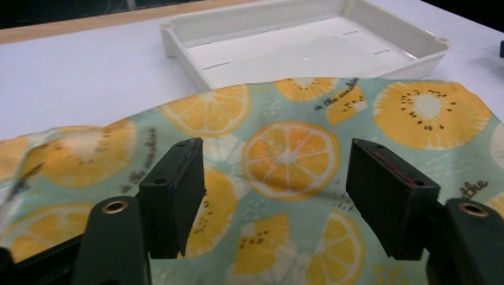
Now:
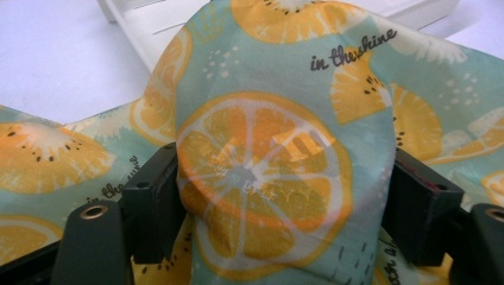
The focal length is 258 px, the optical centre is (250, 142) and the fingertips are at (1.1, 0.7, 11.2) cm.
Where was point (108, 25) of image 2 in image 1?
[166, 58]
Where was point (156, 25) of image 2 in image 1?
[205, 62]
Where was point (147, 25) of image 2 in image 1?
[199, 61]
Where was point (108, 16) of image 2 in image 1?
[169, 51]
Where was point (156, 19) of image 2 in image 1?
[204, 57]
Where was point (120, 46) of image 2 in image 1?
[177, 76]
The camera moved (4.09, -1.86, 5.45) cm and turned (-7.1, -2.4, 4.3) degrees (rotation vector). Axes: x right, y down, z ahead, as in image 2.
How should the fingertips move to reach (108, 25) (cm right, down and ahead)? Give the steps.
Same point in image 1: (166, 58)
Lens distortion: small
Corrected for the turn = (166, 58) rotated by (7.1, 2.4, -4.3) degrees = (167, 29)
Parallax in x = 167 - 108 = 59 px
Pixels from centre = 167 - 250 = -83 px
Depth = (focal length · move right - pixels from centre · move ahead) / parallax = (258 · 4.09 - (-83) · 5.45) / 59 = (1055.22 - (-452.35)) / 59 = 1507.57 / 59 = 25.6 cm
Right of the camera = (x - centre x) · depth / focal length = (108 - 250) · 25.6 / 258 = -14.1 cm
Down from the camera = (y - centre y) · depth / focal length = (25 - 142) · 25.6 / 258 = -11.6 cm
From the fingertips = (right, down, depth) - fingertips = (-14.1, -11.6, 25.6) - (1.1, 0.7, 11.2) = (-15.2, -12.3, 14.4) cm
Is that point where the fingertips would close? no
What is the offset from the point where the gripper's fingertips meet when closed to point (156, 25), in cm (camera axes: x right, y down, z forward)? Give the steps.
Same point in image 1: (205, 62)
Lens distortion: small
Corrected for the turn = (205, 62) rotated by (7.1, 2.4, -4.3) degrees = (207, 30)
Parallax in x = 207 - 156 = 51 px
Pixels from centre = 207 - 250 = -43 px
Depth = (focal length · move right - pixels from centre · move ahead) / parallax = (258 · 4.09 - (-43) · 5.45) / 51 = (1055.22 - (-234.35)) / 51 = 1289.57 / 51 = 25.3 cm
Right of the camera = (x - centre x) · depth / focal length = (156 - 250) · 25.3 / 258 = -9.2 cm
Down from the camera = (y - centre y) · depth / focal length = (25 - 142) · 25.3 / 258 = -11.5 cm
From the fingertips = (right, down, depth) - fingertips = (-9.2, -11.5, 25.3) - (1.1, 0.7, 11.2) = (-10.3, -12.2, 14.1) cm
Is that point where the fingertips would close? no
